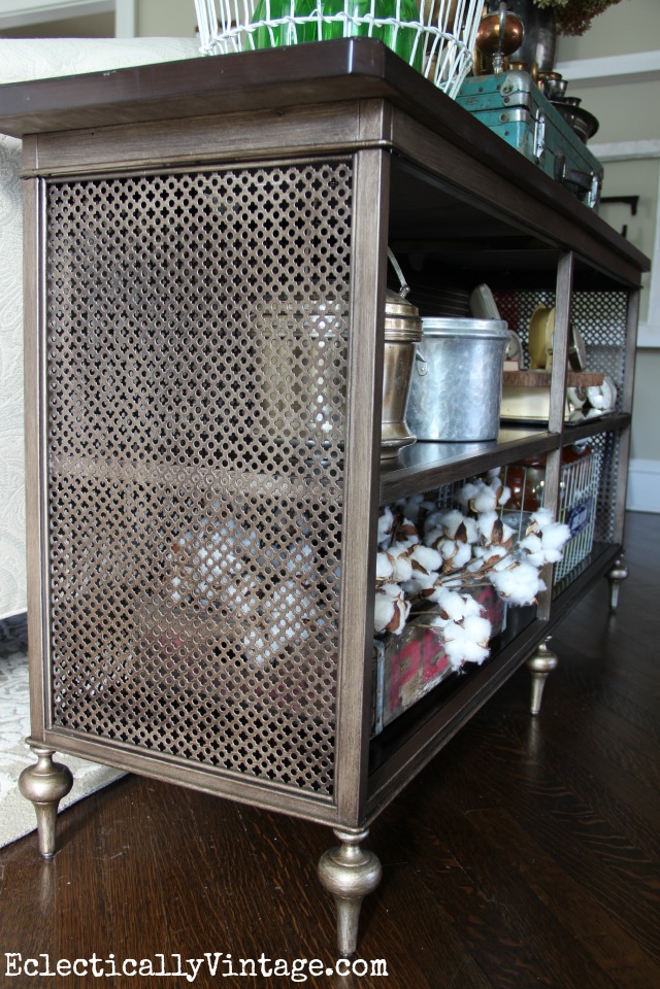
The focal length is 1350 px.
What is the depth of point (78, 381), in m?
1.634
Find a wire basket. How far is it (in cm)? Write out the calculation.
Location: (568, 505)
Opposite edges: (543, 468), (578, 564)
Apparent size = √((578 - 543)² + (564 - 468)²) = 102 px
Actual size ≈ 19.4 cm
Distance from the camera = focal length · actual size / apparent size = 1350 · 19.4 / 102 = 256.8 cm
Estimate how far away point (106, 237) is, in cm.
160.1
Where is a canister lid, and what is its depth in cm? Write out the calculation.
Location: (464, 328)
Opposite edges: (422, 326), (507, 329)
Apparent size = √((507 - 422)² + (329 - 326)²) = 85 px
Actual size ≈ 12.3 cm
Distance from the camera = focal length · actual size / apparent size = 1350 · 12.3 / 85 = 195.4 cm
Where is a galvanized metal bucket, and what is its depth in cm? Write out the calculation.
Location: (458, 379)
Opposite edges: (444, 440), (471, 319)
Apparent size = √((471 - 444)² + (440 - 319)²) = 124 px
Actual size ≈ 18.1 cm
Distance from the camera = focal length · actual size / apparent size = 1350 · 18.1 / 124 = 197.1 cm
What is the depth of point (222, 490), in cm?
157.2
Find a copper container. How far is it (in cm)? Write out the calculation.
Location: (397, 371)
Opposite edges: (393, 457), (401, 295)
Apparent size = √((401 - 393)² + (457 - 295)²) = 162 px
Actual size ≈ 20.0 cm
Distance from the camera = focal length · actual size / apparent size = 1350 · 20.0 / 162 = 166.7 cm
